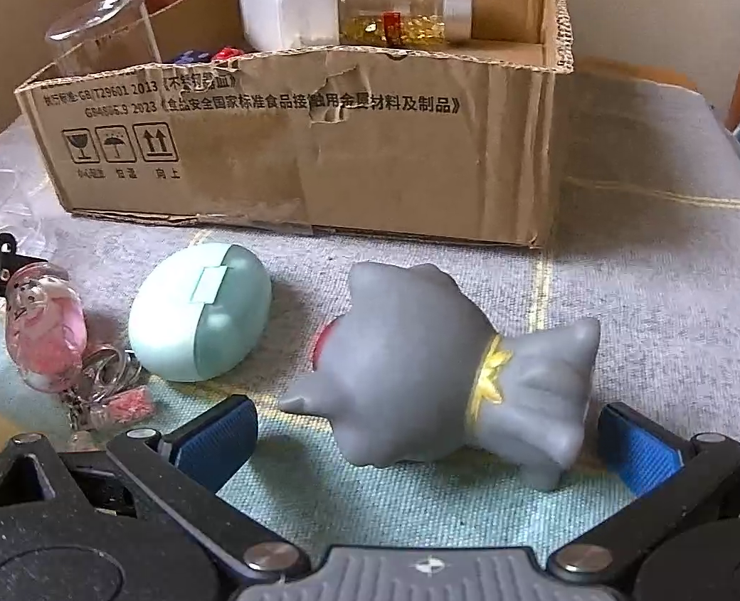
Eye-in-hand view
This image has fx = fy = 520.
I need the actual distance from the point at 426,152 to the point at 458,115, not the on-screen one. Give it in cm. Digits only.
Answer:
1.9
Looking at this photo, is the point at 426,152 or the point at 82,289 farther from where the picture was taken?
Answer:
point at 82,289
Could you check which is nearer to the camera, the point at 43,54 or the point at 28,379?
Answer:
point at 28,379
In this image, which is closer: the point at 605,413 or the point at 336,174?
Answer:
point at 605,413
